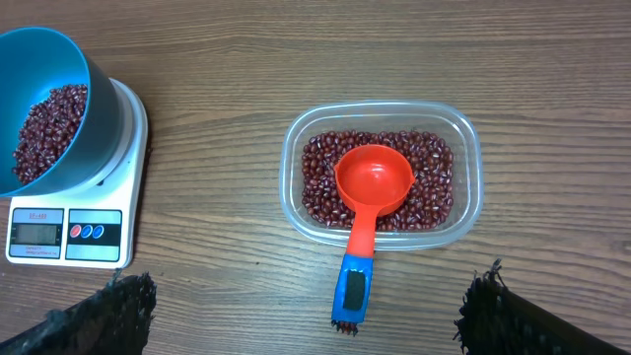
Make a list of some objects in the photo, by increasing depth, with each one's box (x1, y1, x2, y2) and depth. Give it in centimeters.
- clear plastic container: [279, 101, 483, 250]; 26.7 cm
- red and blue scoop: [331, 145, 415, 335]; 29.3 cm
- blue bowl: [0, 28, 123, 197]; 34.2 cm
- white digital kitchen scale: [6, 79, 148, 268]; 35.0 cm

